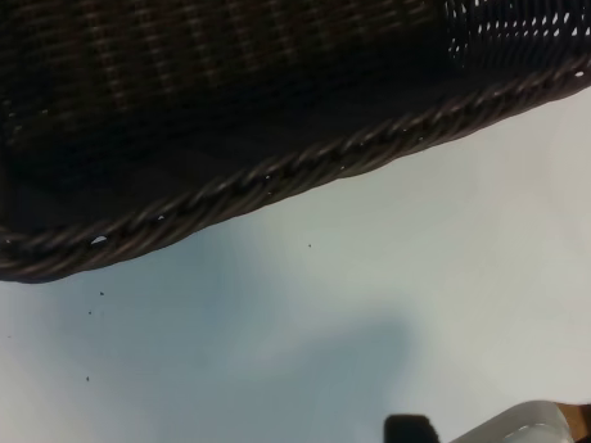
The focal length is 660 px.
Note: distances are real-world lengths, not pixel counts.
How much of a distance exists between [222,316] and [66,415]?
0.08 m

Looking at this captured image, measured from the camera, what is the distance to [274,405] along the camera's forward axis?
0.34m

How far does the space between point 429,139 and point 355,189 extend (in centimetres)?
9.4

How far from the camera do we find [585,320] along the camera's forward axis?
0.42 m

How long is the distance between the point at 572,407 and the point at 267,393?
0.670ft

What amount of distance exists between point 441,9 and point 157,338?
0.23 m

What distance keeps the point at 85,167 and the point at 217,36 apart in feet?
0.29

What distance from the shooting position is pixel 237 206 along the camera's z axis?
247 mm

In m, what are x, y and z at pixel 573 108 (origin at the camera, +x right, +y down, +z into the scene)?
(0.174, -0.071, 0.417)

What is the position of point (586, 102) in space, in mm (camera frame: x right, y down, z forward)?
(183, -75, 421)

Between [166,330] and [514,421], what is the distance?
0.721 ft

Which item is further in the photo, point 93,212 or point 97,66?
point 97,66

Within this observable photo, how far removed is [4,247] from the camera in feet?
0.73

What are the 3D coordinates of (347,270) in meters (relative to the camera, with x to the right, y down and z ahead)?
(0.028, 0.026, 0.359)

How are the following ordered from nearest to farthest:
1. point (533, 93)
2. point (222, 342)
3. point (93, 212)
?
point (93, 212) < point (533, 93) < point (222, 342)

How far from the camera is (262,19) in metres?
0.33

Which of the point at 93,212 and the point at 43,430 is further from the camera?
the point at 43,430

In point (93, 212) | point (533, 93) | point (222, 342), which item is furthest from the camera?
point (222, 342)

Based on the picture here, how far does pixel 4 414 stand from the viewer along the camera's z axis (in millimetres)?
297

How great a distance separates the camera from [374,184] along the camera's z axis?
36.6cm

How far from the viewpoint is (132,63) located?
30.8cm

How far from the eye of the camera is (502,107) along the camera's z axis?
28.3 cm

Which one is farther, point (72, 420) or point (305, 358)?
point (305, 358)
